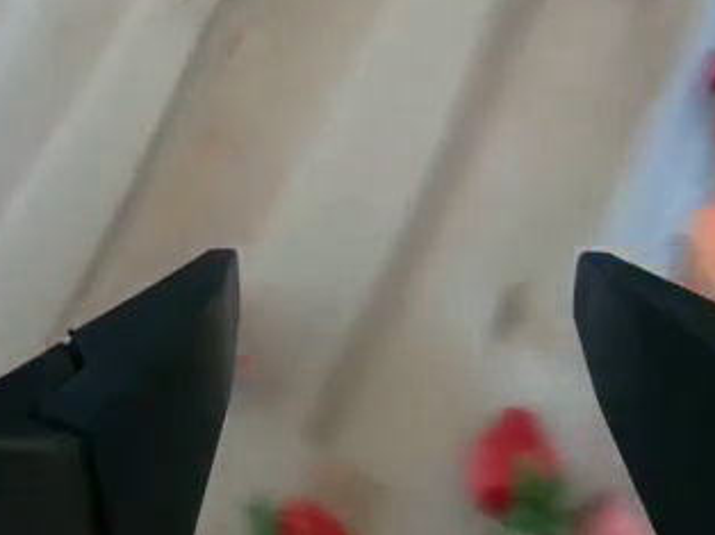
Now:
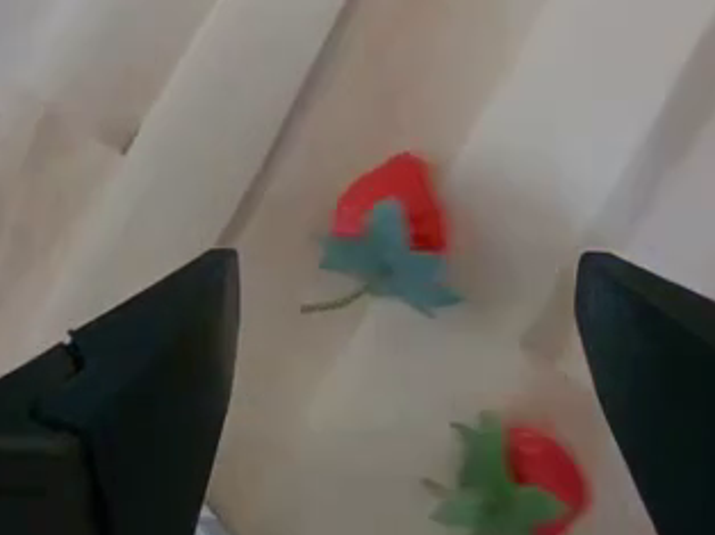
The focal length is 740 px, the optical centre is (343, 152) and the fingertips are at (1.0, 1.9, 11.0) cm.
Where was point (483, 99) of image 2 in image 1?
[262, 225]
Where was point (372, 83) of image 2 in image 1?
[168, 219]
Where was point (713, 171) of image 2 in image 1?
[451, 268]
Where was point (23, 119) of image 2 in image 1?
out of view
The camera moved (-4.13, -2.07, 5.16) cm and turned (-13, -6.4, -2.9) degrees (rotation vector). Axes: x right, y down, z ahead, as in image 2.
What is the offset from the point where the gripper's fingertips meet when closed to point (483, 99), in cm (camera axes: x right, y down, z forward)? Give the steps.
In image 1: (262, 225)
Lens distortion: small
Corrected for the turn = (262, 225) rotated by (13, 6.4, 2.9) degrees = (346, 54)
Parallax in x = 346 - 483 = -137 px
Pixels from centre = 346 - 343 = 3 px
Depth = (focal length * move right - pixels from centre * move ahead) / parallax = (740 * (-4.13) - 3 * 5.16) / (-137) = (-3056.2 - 15.48) / (-137) = -3071.68 / (-137) = 22.4 cm
Right of the camera = (x - centre x) * depth / focal length = (483 - 343) * 22.4 / 740 = 4.2 cm
Down from the camera = (y - centre y) * depth / focal length = (99 - 152) * 22.4 / 740 = -1.6 cm
Offset = (right, down, depth) - fingertips = (4.2, -1.6, 22.4) - (1.0, 1.9, 11.0) = (3.2, -3.5, 11.4) cm
Between the fingers? no
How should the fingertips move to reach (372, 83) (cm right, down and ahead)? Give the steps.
In image 1: (168, 219)
Lens distortion: small
Corrected for the turn = (168, 219) rotated by (13, 6.4, 2.9) degrees = (254, 44)
Parallax in x = 254 - 372 = -118 px
Pixels from centre = 254 - 343 = -89 px
Depth = (focal length * move right - pixels from centre * move ahead) / parallax = (740 * (-4.13) - (-89) * 5.16) / (-118) = (-3056.2 - (-459.24)) / (-118) = -2596.96 / (-118) = 22.0 cm
Right of the camera = (x - centre x) * depth / focal length = (372 - 343) * 22.0 / 740 = 0.9 cm
Down from the camera = (y - centre y) * depth / focal length = (83 - 152) * 22.0 / 740 = -2.1 cm
Offset = (right, down, depth) - fingertips = (0.9, -2.1, 22.0) - (1.0, 1.9, 11.0) = (-0.1, -4.0, 11.0) cm
Between the fingers? no
